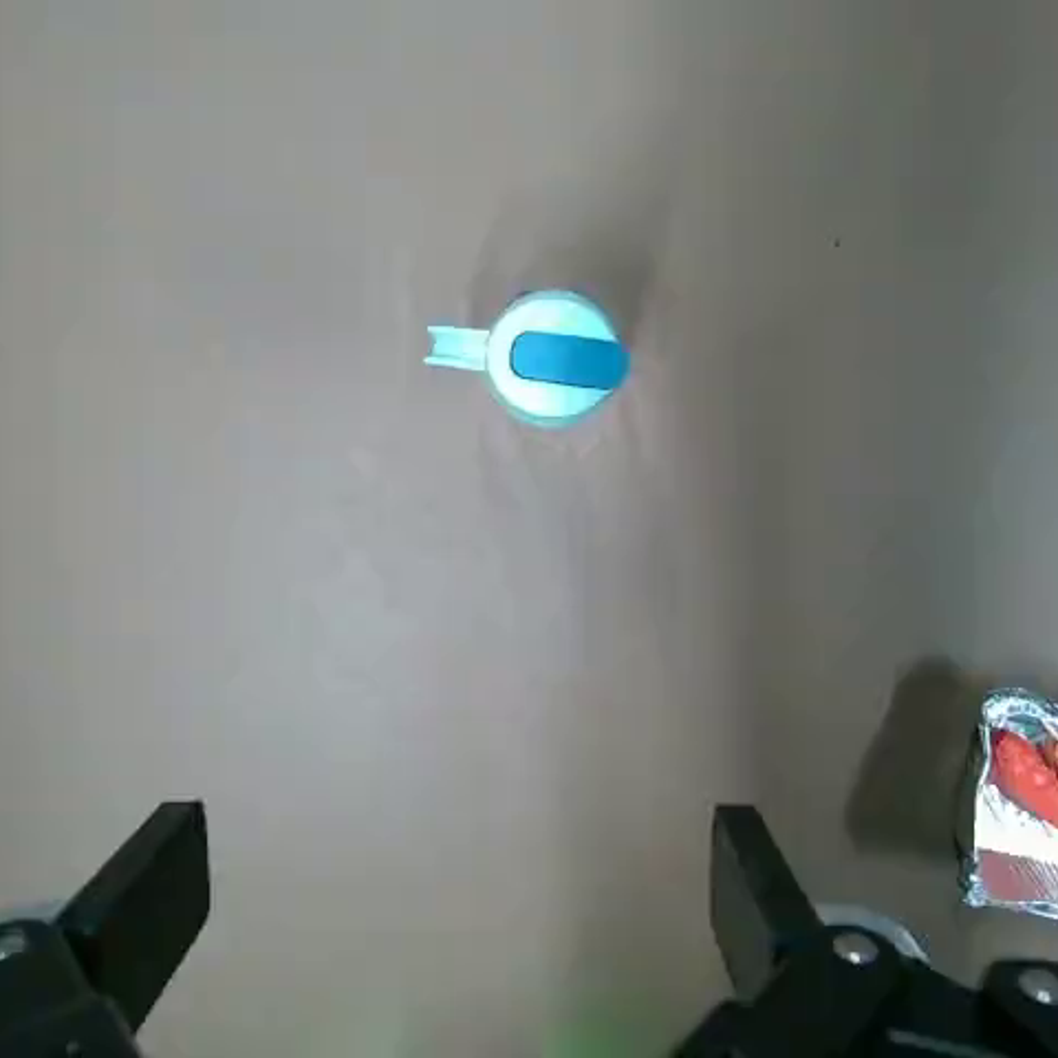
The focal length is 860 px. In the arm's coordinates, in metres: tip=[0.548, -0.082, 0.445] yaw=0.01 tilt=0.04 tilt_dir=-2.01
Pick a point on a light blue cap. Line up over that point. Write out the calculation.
Light blue cap: at (554, 358)
Where the gripper would land: (521, 506)
Offset right in the image ≈ 0.020 m
Offset up in the image ≈ 0.093 m
Image right, in the arm's axes = (cos(yaw), sin(yaw)) = (cos(0.01), sin(0.01)) = (1.000, 0.010)
Image up, in the arm's axes = (-sin(yaw), cos(yaw)) = (-0.010, 1.000)
Move = offset right × image right + offset up × image up = 0.020 × (1.000, 0.010) + 0.093 × (-0.010, 1.000) = (0.019, 0.093) m
Goal = tip + move = (0.548, -0.082) + (0.019, 0.093) = (0.567, 0.011) m
Distance to move = √(0.019² + 0.093²) = 0.095 m
Lined up to begin with (within 0.02 m)? 0.095 ≥ 0.02, so no
